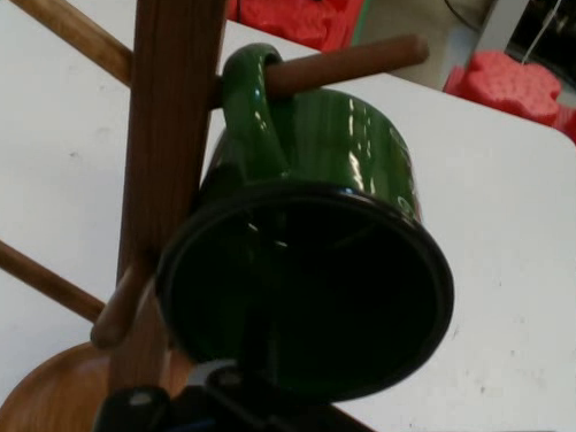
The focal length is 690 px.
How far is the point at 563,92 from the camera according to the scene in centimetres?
196.7

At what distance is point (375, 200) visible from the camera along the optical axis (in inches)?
7.53

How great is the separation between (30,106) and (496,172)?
0.43m

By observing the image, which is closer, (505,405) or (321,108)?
(321,108)

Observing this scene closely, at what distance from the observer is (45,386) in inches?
16.34

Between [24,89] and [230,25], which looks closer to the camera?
[24,89]

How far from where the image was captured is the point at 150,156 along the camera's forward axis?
21.7 cm

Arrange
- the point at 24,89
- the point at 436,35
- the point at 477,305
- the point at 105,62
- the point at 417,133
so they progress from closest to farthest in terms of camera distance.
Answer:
the point at 105,62
the point at 477,305
the point at 24,89
the point at 417,133
the point at 436,35

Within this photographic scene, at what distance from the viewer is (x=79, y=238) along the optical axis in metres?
0.51

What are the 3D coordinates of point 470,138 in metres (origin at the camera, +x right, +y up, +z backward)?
(0.184, 0.078, -0.699)

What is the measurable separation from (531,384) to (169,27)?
0.41 meters

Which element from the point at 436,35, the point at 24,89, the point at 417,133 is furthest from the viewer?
the point at 436,35

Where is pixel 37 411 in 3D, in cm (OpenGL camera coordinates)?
(-14.3, -11.2, -40.6)

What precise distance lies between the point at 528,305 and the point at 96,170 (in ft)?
1.18

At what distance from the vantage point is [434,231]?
23.35 inches

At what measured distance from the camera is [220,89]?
0.20 metres

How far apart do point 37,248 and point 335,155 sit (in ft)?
1.16

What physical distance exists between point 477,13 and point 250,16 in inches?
58.19

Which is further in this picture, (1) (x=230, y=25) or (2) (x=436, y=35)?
(2) (x=436, y=35)

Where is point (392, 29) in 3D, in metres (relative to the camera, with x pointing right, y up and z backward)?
(0.303, 0.543, -2.008)

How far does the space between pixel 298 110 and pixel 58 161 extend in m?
0.39

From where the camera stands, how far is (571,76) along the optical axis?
1.98 m

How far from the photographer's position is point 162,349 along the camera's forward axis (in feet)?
0.99
